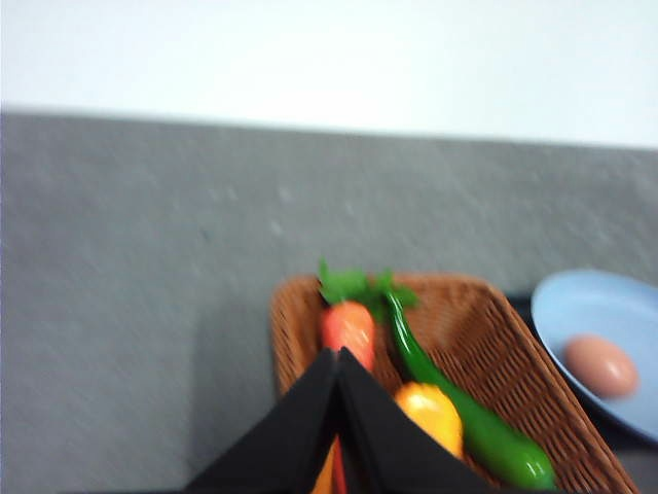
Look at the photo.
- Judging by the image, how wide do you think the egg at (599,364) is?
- roughly 44 mm
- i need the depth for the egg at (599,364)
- It's about 397 mm away.
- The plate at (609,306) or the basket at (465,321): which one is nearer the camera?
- Going with the basket.
